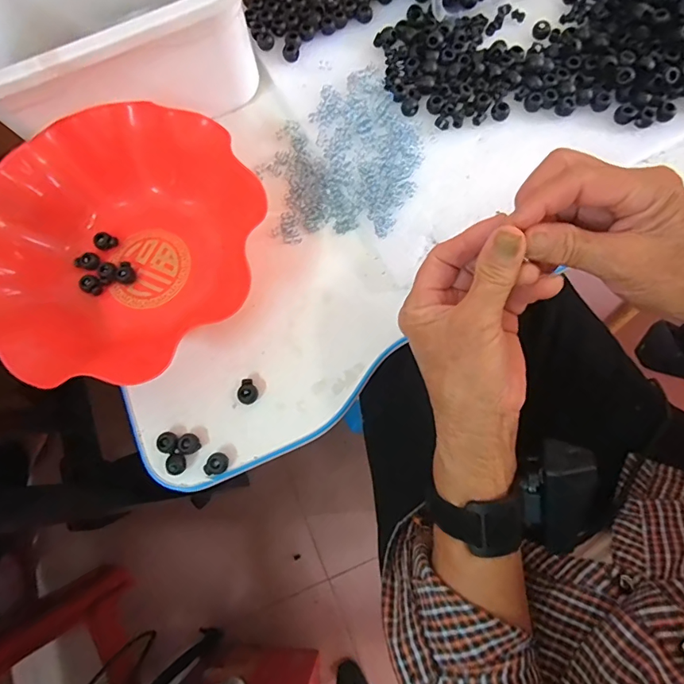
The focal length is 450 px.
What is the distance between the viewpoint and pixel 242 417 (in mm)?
361

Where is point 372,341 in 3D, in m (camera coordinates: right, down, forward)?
(0.025, -0.001, 0.367)

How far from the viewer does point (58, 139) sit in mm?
366

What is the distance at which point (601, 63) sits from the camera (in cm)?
38.5

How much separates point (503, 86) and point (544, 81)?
3.5 cm

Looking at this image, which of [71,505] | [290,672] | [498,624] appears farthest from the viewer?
[290,672]

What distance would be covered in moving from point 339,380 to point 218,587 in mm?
782

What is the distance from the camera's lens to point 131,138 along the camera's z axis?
1.238 ft

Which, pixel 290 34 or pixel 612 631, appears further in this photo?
pixel 290 34

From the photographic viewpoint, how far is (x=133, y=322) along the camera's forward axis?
38.2cm

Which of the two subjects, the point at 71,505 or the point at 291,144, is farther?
the point at 71,505

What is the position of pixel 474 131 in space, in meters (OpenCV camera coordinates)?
(0.117, -0.186, 0.394)

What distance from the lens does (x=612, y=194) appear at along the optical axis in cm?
23.8

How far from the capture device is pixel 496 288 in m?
0.254

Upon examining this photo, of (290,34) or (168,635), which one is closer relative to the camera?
(290,34)

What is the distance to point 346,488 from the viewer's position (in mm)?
948

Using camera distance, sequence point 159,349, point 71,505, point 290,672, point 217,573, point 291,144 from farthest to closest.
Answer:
point 217,573
point 290,672
point 71,505
point 291,144
point 159,349

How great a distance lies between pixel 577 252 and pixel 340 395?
195 millimetres

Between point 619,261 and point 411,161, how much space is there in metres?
0.206

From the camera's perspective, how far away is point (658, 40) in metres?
0.378

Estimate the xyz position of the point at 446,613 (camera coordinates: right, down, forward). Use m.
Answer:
(0.065, 0.167, 0.284)

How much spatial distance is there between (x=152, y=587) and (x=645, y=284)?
102.8 centimetres

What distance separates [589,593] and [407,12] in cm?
51.7
